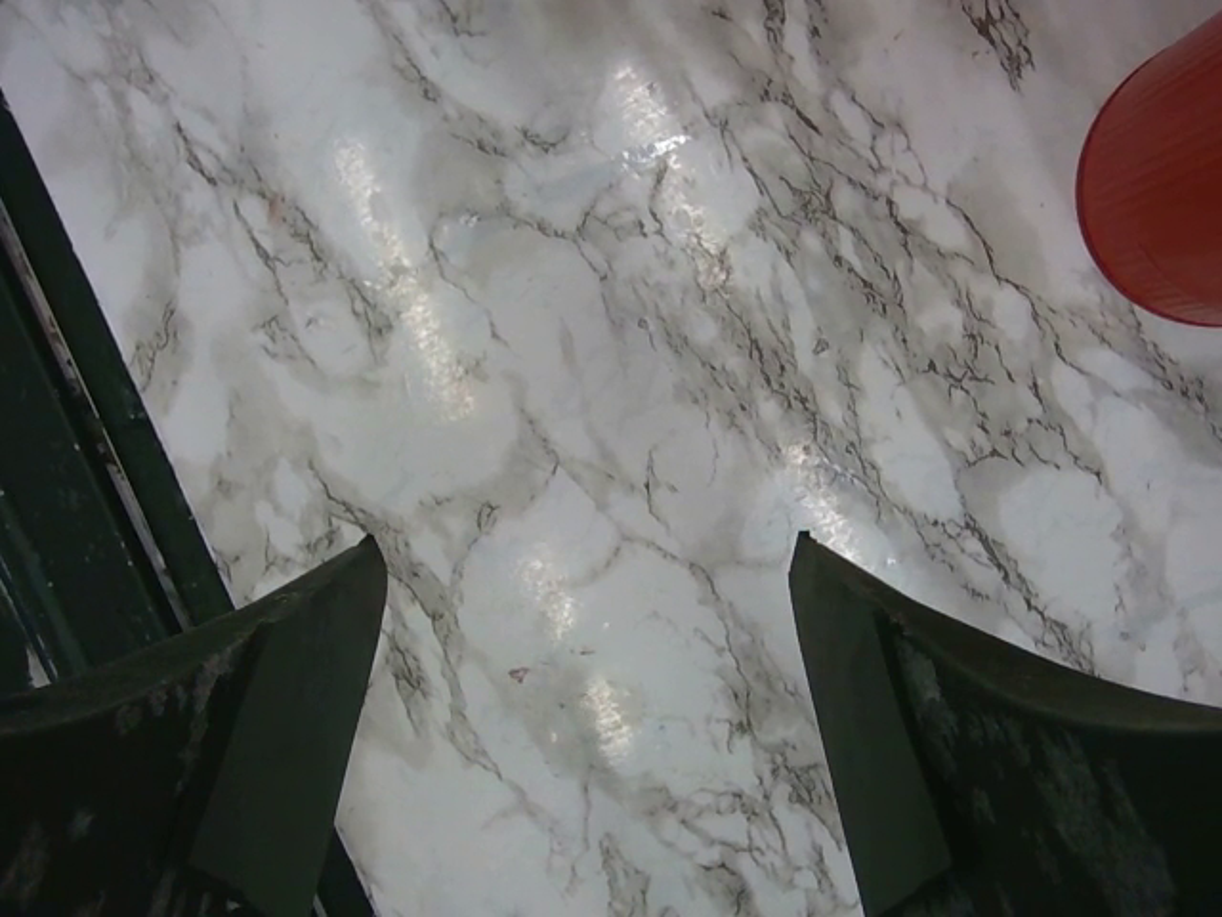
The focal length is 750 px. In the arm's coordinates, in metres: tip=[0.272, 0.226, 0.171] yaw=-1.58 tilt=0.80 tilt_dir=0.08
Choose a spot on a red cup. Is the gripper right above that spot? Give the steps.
Red cup: pixel (1152, 151)
Where the gripper would land: (637, 482)
Gap right in the picture ≈ 0.168 m
Gap up in the picture ≈ 0.111 m
Picture right, in the arm's axes = (cos(yaw), sin(yaw)) = (cos(-1.58), sin(-1.58)) = (-0.009, -1.000)
Picture up, in the arm's axes = (-sin(yaw), cos(yaw)) = (1.000, -0.009)
Move = gap right × picture right + gap up × picture up = 0.168 × (-0.009, -1.000) + 0.111 × (1.000, -0.009) = (0.109, -0.169) m
Goal = tip + move = (0.272, 0.226) + (0.109, -0.169) = (0.381, 0.057) m
Distance to move = √(0.109² + (-0.169)²) = 0.201 m
Lined up (within 0.02 m)? 0.201 ≥ 0.02, so no
